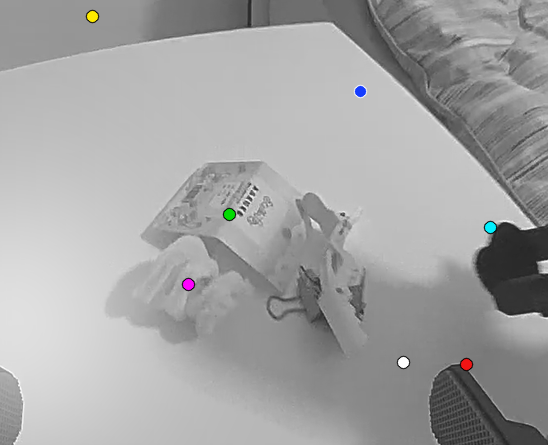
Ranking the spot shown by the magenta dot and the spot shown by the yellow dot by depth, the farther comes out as the spot shown by the yellow dot.
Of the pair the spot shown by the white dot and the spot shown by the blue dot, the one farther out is the spot shown by the blue dot.
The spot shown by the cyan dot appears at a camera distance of 32 cm.
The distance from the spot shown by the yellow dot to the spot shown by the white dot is 87 cm.
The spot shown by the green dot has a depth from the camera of 25 cm.
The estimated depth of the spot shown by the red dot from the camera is 25 cm.
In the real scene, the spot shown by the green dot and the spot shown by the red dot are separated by 15 cm, point to point.
